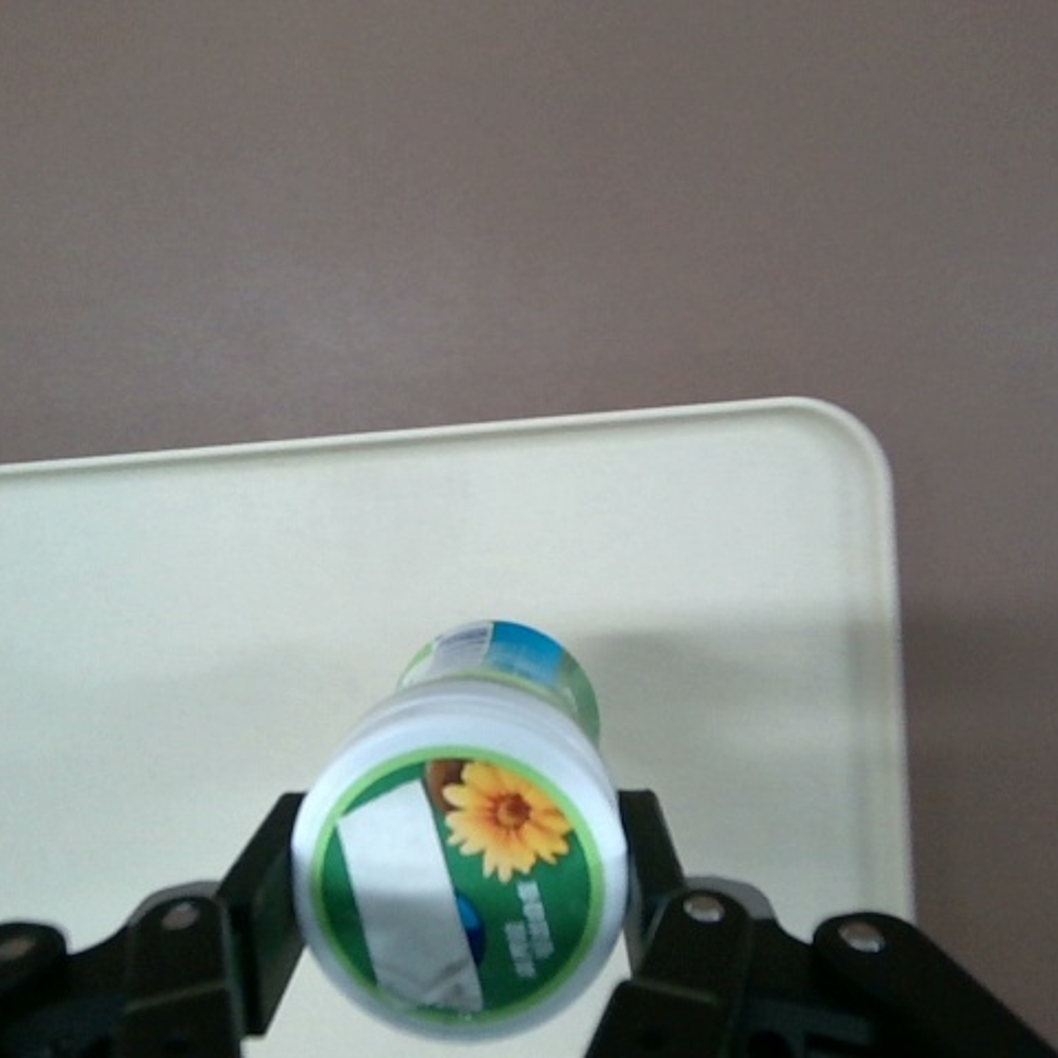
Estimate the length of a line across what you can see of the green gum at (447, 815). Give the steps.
True size ~ 5.2 cm
Edges: (351, 739), (612, 945)
Size in pixels = sqrt((612 - 351)**2 + (945 - 739)**2) = 333 px
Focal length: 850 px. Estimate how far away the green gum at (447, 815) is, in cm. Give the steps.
Depth = focal length * true size / size in pixels = 850 * 5.2 / 333 = 13.3 cm
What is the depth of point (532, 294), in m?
0.310
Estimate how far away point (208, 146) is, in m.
0.313
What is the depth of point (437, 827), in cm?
13.0
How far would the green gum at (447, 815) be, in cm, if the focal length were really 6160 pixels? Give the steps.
Depth = focal length * true size / size in pixels = 6160 * 5.2 / 333 = 96.2 cm
